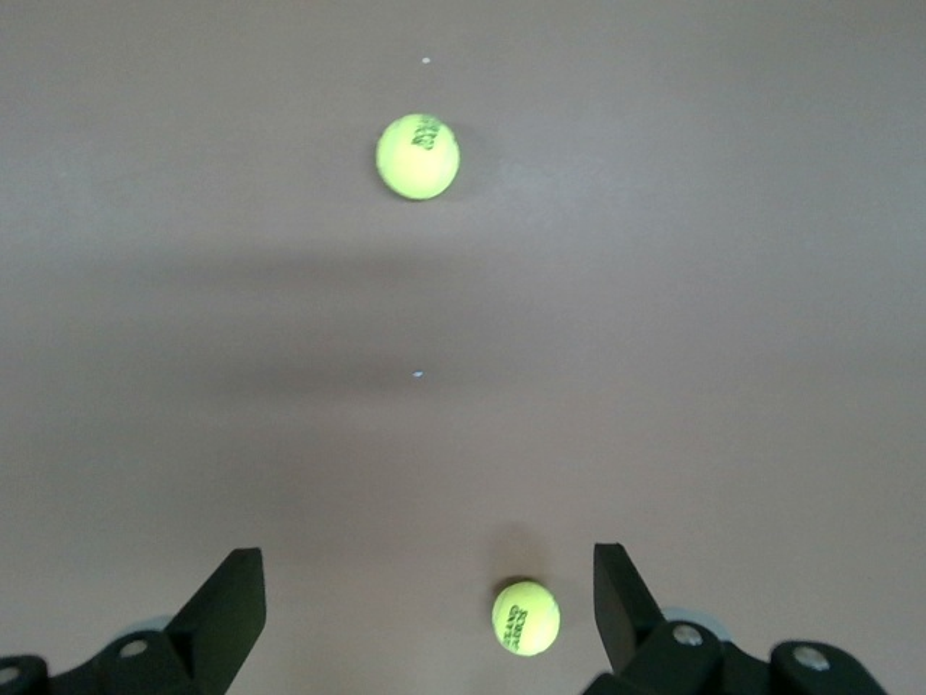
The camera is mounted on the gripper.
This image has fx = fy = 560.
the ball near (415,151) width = 6.8 cm
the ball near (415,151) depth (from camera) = 44.5 cm
